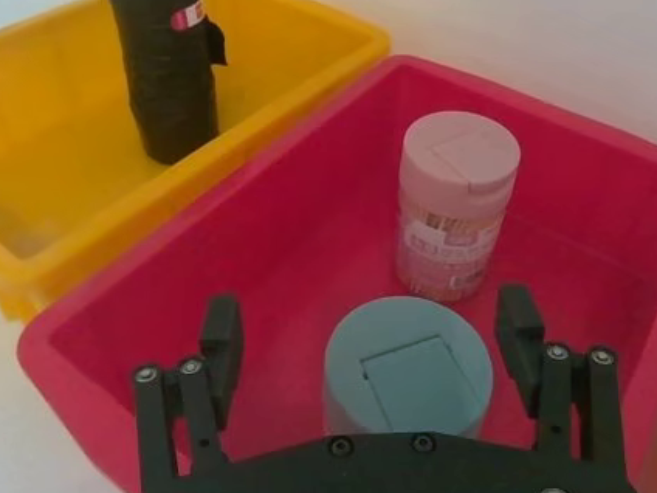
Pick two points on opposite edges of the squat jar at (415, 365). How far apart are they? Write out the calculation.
Real span ≈ 4.8 cm
Edges: (324, 363), (491, 368)
Span in the image = √((491 − 324)² + (368 − 363)²) = 167 px
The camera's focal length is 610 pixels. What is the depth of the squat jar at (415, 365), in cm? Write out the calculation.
Depth = focal length × real span ÷ span in the image = 610 × 4.8 ÷ 167 = 17.5 cm
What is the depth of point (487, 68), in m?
0.390
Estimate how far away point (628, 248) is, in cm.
30.6
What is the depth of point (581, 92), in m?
0.360
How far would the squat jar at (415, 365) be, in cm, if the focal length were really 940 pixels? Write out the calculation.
Depth = focal length × real span ÷ span in the image = 940 × 4.8 ÷ 167 = 27.0 cm
